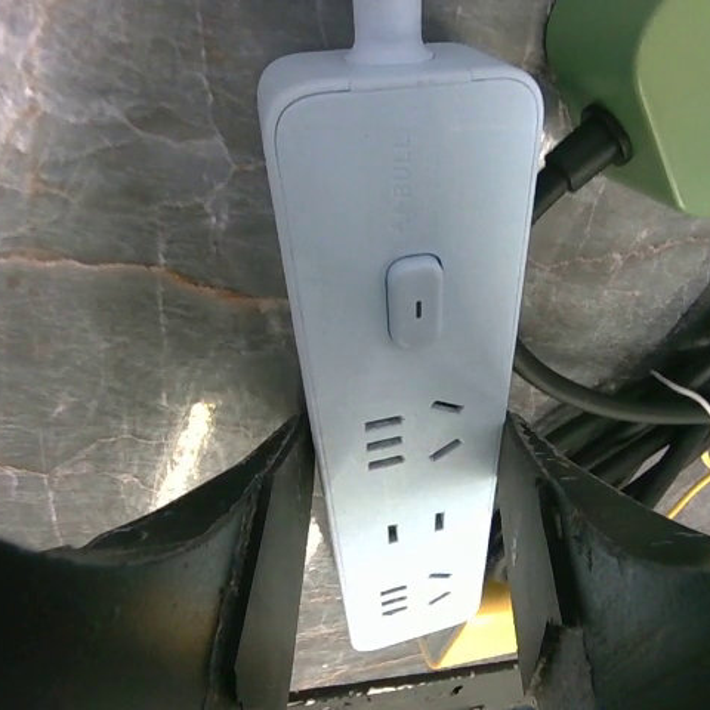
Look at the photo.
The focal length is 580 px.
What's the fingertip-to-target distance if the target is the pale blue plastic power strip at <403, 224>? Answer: 2.7 inches
